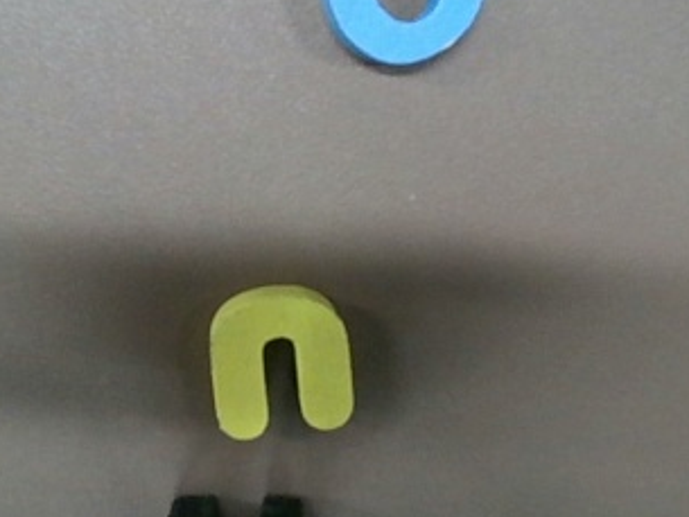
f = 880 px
(1) Along the viewing direction, how far away is pixel (457, 357)?
A) 95 millimeters B) 157 millimeters
Solution: B
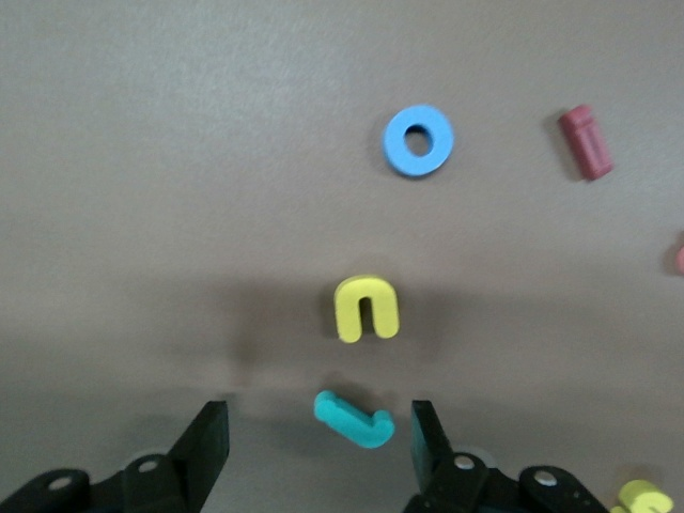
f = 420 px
(2) Along the viewing direction, how far away is pixel (126, 261)?
A) 86 millimeters B) 153 millimeters
Solution: B
